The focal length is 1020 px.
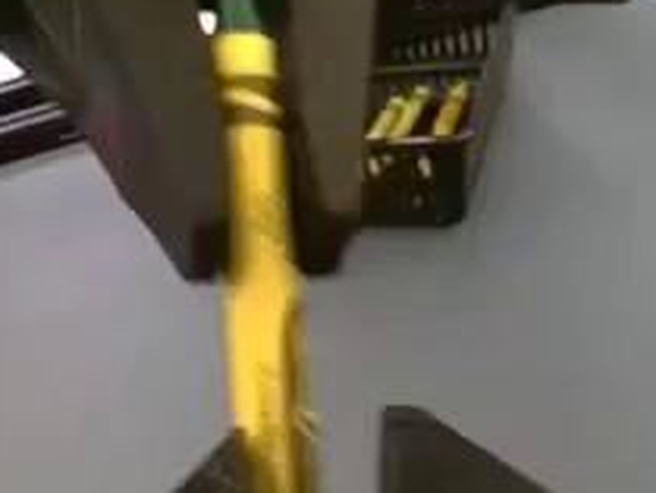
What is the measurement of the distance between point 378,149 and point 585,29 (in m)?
0.176

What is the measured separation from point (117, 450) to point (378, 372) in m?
0.100

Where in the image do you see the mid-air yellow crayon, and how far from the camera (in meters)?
[265,431], 0.102 meters

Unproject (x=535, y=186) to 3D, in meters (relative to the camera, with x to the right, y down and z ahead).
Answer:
(0.084, -0.024, 0.439)

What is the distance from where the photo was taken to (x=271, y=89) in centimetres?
12.0

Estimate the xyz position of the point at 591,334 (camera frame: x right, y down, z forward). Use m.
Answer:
(0.090, 0.031, 0.365)

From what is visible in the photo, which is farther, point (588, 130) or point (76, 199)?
point (76, 199)

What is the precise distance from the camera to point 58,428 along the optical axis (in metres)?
0.383

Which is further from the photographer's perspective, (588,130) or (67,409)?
(588,130)

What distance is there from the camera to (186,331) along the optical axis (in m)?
0.413

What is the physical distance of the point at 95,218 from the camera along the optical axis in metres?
0.496

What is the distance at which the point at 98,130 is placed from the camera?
5.08 inches

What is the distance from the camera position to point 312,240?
0.114 m

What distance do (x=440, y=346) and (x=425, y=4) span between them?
22.1cm

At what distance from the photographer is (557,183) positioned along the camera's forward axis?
43.8 cm

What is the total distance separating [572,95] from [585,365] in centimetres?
17.3

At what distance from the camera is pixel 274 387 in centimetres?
10.4

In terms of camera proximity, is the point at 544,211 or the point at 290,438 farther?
the point at 544,211
